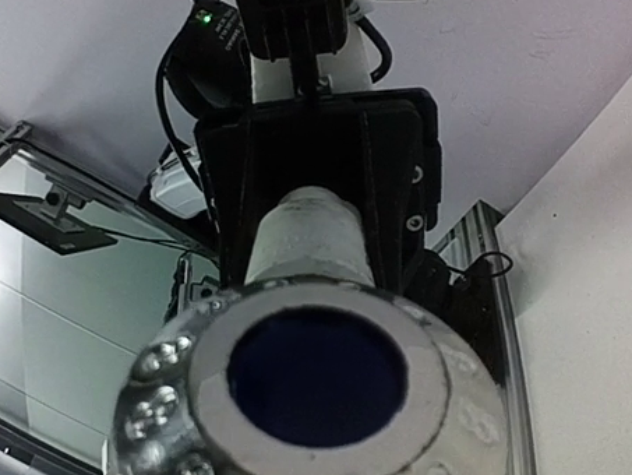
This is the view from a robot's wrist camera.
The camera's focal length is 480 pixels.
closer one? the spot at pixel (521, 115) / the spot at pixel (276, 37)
the spot at pixel (276, 37)
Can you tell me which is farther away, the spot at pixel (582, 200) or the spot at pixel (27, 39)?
the spot at pixel (27, 39)
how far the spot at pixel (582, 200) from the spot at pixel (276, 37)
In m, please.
roughly 0.493 m
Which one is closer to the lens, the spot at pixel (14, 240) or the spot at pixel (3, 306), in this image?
the spot at pixel (14, 240)
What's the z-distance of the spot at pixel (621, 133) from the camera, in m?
roughly 0.488 m
